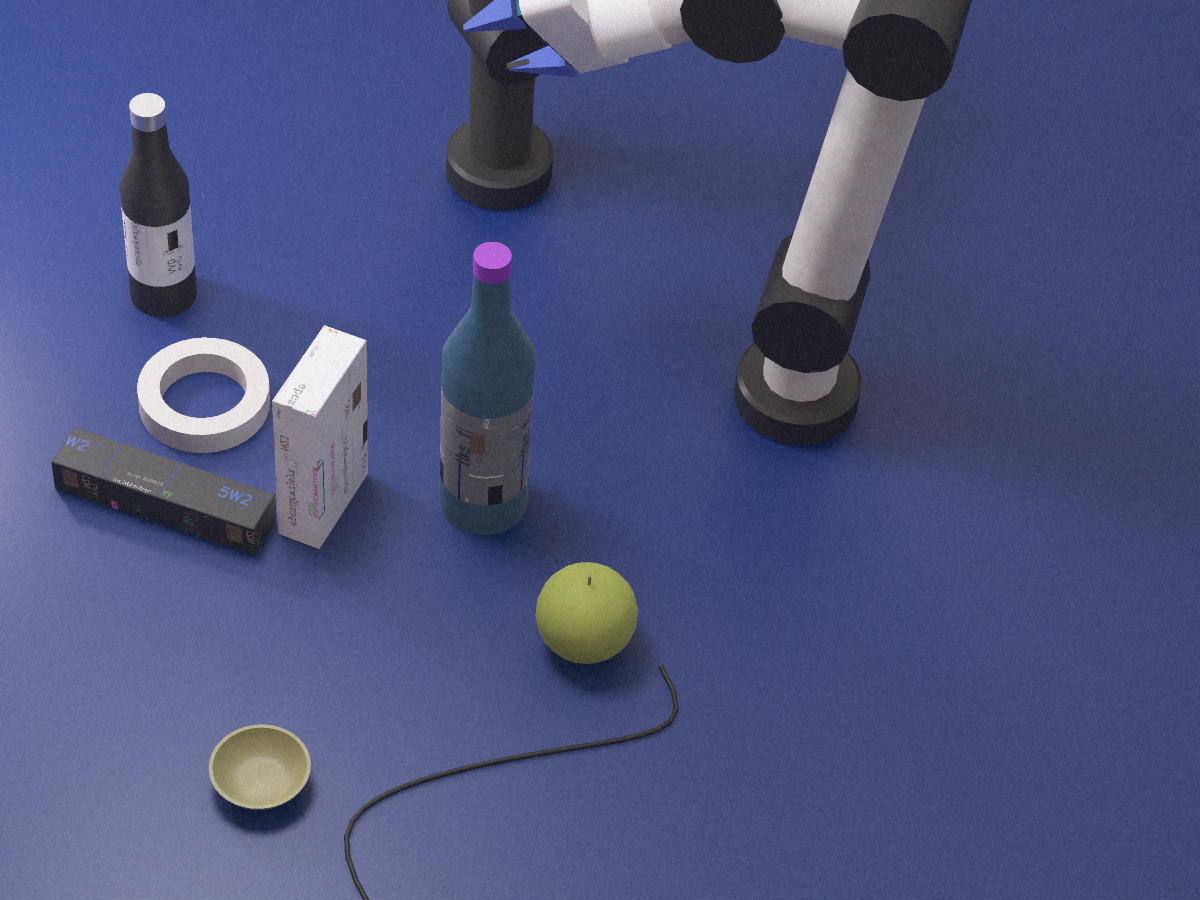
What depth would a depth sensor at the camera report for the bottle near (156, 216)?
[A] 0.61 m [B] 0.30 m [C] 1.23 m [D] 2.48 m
D

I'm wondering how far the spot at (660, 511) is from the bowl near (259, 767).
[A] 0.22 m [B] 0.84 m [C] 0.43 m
C

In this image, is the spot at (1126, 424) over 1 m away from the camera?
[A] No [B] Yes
B

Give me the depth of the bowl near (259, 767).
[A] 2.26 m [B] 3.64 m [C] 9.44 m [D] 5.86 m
A

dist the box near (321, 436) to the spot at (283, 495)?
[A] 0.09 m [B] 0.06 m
A

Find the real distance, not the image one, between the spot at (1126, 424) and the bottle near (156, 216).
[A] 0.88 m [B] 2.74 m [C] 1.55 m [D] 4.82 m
A

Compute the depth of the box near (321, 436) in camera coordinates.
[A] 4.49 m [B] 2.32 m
B

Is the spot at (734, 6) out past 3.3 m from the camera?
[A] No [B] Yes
A

